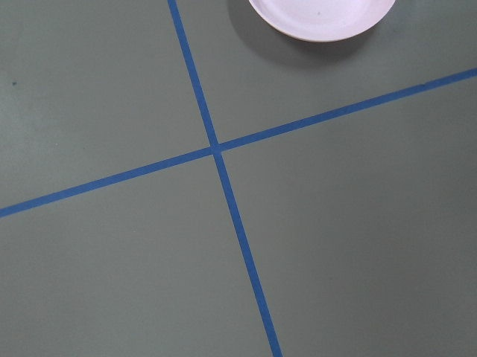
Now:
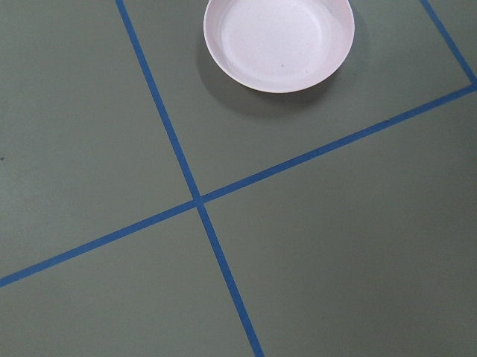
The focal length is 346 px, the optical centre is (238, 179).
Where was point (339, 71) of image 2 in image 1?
[379, 25]
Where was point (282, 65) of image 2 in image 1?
[319, 13]
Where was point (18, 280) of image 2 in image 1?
[25, 210]
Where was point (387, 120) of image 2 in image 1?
[423, 84]
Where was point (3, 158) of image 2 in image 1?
[15, 83]
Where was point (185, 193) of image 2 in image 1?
[202, 138]
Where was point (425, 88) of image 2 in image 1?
[468, 54]
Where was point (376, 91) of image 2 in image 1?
[415, 52]
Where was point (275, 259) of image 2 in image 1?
[289, 215]
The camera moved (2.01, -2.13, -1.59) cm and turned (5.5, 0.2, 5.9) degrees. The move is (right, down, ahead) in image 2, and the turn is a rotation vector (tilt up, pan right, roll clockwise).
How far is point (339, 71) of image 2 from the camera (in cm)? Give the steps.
Same point in image 1: (379, 25)
Lens distortion: small
With the camera's turn undone = (379, 25) rotated by (-5.5, -0.2, -5.9) degrees = (358, 51)
Disparity in y = 51 - 71 = -20 px
Pixels from centre = 51 - 179 = -128 px
Depth = (focal length * move down - pixels from centre * move ahead) / disparity = (346 * (-2.13) - (-128) * (-1.59)) / (-20) = (-736.98 - 203.52) / (-20) = -940.5 / (-20) = 47.0 cm
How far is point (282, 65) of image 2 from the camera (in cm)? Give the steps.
Same point in image 1: (319, 13)
Lens distortion: small
With the camera's turn undone = (319, 13) rotated by (-5.5, -0.2, -5.9) degrees = (299, 45)
Disparity in y = 45 - 65 = -20 px
Pixels from centre = 45 - 179 = -134 px
Depth = (focal length * move down - pixels from centre * move ahead) / disparity = (346 * (-2.13) - (-134) * (-1.59)) / (-20) = (-736.98 - 213.06) / (-20) = -950.04 / (-20) = 47.5 cm
